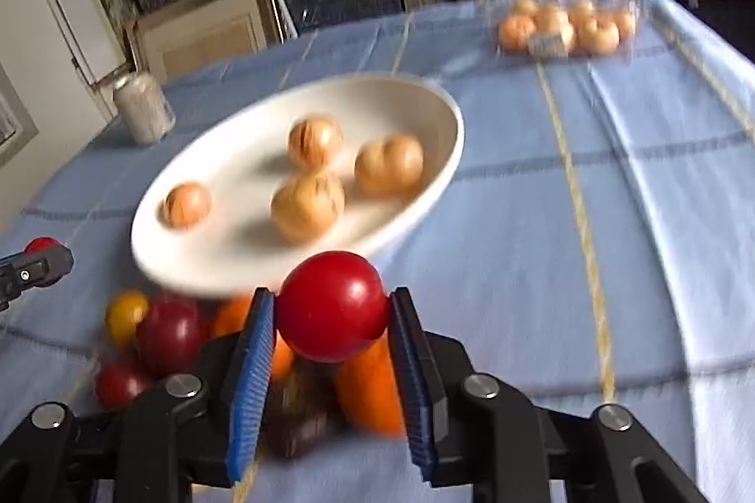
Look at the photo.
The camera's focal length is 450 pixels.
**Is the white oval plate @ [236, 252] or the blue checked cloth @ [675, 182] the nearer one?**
The blue checked cloth.

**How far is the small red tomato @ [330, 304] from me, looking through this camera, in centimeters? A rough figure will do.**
11 cm.

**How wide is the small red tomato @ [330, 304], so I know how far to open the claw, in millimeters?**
31 mm.

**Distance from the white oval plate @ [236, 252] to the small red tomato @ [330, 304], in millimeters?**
201 mm.

